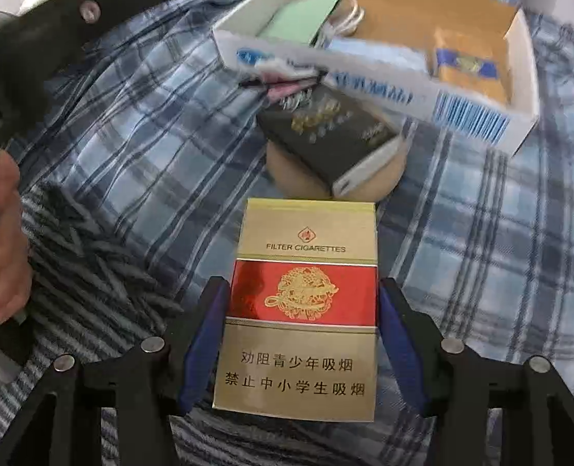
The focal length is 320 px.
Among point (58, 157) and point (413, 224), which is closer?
point (413, 224)

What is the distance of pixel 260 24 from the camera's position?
0.249 meters

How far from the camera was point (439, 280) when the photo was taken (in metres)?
0.152

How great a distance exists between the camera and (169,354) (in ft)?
0.257

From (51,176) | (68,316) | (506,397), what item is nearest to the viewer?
(506,397)

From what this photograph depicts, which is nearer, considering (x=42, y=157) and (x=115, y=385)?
(x=115, y=385)

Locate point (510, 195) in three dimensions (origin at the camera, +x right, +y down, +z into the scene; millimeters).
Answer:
(141, -20, 163)

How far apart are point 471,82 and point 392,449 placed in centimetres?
23.5

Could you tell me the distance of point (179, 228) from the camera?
184 millimetres

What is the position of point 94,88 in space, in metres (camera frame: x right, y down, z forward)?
(-0.197, -0.140, 0.252)

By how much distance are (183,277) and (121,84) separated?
0.230m

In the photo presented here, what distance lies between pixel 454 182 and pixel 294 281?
0.409 feet

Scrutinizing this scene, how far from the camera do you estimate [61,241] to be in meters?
0.154

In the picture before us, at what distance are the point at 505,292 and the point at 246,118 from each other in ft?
0.661

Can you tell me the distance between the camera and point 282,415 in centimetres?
9.6

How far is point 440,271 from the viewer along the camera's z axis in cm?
15.3

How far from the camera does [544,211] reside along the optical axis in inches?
6.09

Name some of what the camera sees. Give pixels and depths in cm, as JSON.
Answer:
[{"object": "cigarette pack", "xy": [300, 306], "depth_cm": 11.1}, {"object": "plaid shirt", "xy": [531, 228], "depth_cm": 15.2}, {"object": "striped cloth", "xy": [103, 285], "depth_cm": 14.6}, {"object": "box", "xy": [403, 100], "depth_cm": 18.2}]
